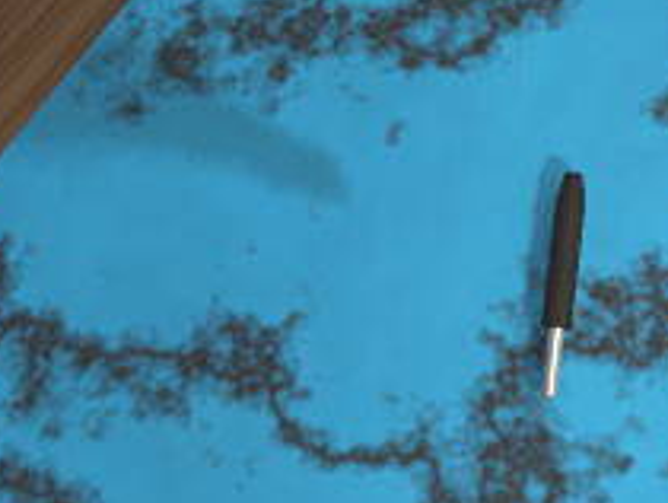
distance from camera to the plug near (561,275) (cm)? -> 22.7 cm
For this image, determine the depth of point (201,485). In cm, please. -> 24.1 cm
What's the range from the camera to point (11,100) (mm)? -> 1210 mm
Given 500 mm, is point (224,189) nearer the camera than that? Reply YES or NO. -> YES
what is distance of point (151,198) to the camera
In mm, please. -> 271 mm
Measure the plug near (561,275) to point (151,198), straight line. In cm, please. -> 11.7 cm
